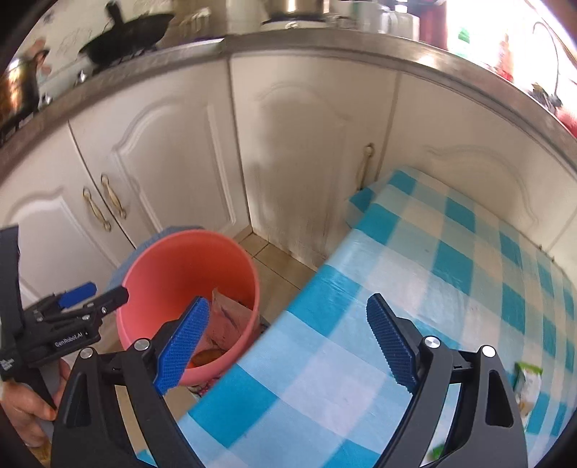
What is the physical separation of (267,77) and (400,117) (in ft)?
0.987

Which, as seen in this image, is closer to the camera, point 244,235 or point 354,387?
point 354,387

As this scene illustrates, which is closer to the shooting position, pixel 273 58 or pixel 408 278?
pixel 408 278

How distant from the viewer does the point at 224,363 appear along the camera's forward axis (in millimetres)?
205

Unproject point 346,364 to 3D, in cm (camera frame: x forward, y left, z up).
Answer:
(13.8, -4.0, -9.1)

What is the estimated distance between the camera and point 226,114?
0.526 metres

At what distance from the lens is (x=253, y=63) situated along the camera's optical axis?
1.282 feet

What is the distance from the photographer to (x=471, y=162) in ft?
0.836

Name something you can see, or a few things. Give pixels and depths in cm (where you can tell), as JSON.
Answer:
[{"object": "bucket", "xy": [173, 259], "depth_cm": 33.4}, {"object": "green-and-white wrapper", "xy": [527, 378]}, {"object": "checked table", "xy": [433, 288], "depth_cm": 17.8}]

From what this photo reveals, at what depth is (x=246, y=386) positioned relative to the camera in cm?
12.7

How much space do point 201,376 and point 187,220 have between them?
51.8 cm

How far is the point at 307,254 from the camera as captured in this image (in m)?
0.753

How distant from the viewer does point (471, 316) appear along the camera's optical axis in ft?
0.506

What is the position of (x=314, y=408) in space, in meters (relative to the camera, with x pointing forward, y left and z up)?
(0.117, -0.017, -0.114)

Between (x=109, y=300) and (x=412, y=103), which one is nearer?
(x=109, y=300)

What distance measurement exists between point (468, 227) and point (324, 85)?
13.66 inches

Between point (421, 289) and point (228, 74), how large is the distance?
619 millimetres

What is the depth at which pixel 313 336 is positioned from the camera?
15.4cm
